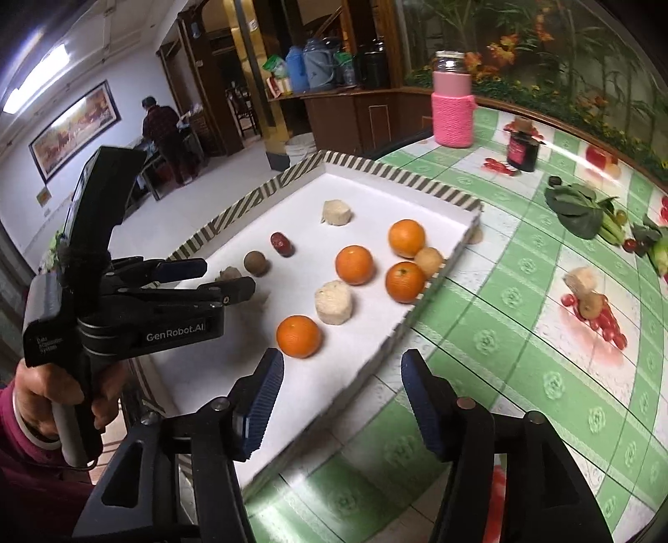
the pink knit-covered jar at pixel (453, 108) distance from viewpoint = 32cm
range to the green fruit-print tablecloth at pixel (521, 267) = 20cm
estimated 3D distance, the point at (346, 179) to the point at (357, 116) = 119cm
